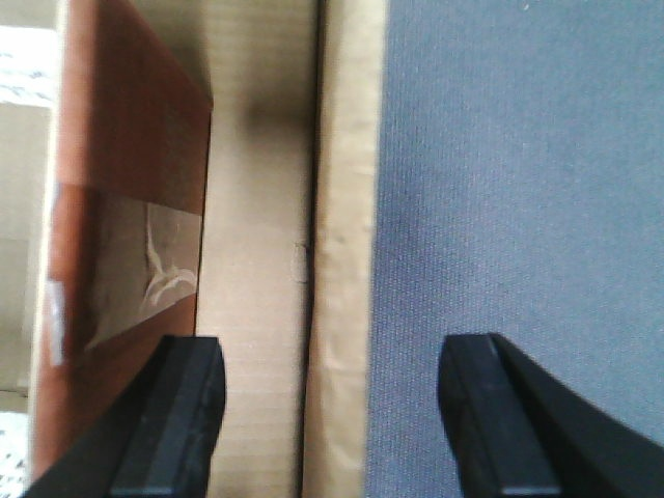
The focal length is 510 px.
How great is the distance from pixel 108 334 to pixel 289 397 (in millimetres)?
149

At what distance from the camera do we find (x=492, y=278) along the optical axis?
27.4 centimetres

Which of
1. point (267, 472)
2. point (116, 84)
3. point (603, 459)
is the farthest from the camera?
point (267, 472)

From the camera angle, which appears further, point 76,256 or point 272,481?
point 272,481

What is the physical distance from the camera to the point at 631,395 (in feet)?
0.898

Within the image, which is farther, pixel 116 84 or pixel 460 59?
pixel 460 59

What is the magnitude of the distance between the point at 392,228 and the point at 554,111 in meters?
0.108

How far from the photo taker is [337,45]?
0.267 ft

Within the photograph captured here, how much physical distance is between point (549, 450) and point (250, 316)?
19.7 cm

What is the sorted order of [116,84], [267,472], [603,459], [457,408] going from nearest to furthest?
1. [603,459]
2. [457,408]
3. [116,84]
4. [267,472]

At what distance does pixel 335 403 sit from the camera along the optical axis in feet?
0.266

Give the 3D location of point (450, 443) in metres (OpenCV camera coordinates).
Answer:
(0.022, 0.040, 0.097)

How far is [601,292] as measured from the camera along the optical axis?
276 mm

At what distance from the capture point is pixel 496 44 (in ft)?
0.910

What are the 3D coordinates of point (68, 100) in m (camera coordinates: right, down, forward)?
(-0.051, -0.026, 0.101)

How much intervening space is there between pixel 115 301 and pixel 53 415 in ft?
0.097

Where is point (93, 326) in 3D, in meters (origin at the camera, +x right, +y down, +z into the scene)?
(-0.052, 0.021, 0.114)

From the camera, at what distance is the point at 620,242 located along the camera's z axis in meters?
0.277

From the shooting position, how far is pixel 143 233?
142 mm

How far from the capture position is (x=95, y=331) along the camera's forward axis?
0.116 meters

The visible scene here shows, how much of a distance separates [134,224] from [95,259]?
24 millimetres

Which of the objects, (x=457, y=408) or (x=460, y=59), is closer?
(x=457, y=408)

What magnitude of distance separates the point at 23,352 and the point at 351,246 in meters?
0.232
